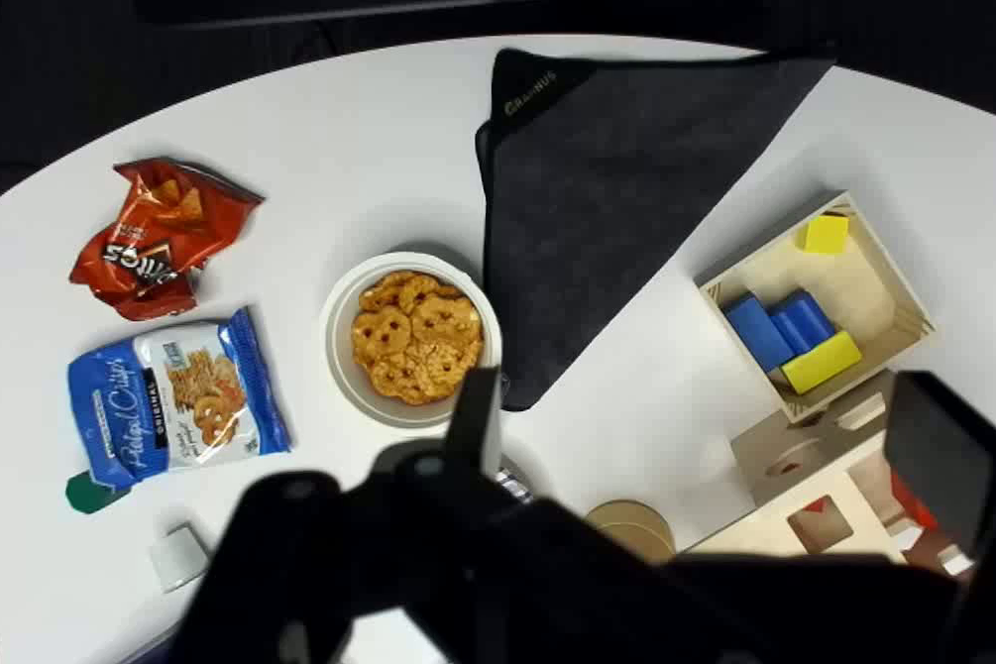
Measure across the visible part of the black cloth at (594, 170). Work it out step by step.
True span ≈ 20.8 cm
Edges: (492, 80), (679, 244)
Span in the image = √((679 - 492)² + (244 - 80)²) = 249 px
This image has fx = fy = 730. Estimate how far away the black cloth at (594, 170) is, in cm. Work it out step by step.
Distance = focal length × true span / span in the image = 730 × 20.8 / 249 = 61.0 cm
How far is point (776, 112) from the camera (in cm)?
58.6
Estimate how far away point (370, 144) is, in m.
0.631
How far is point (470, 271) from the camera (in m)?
0.640
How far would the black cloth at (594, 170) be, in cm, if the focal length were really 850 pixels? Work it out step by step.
Distance = focal length × true span / span in the image = 850 × 20.8 / 249 = 71.0 cm
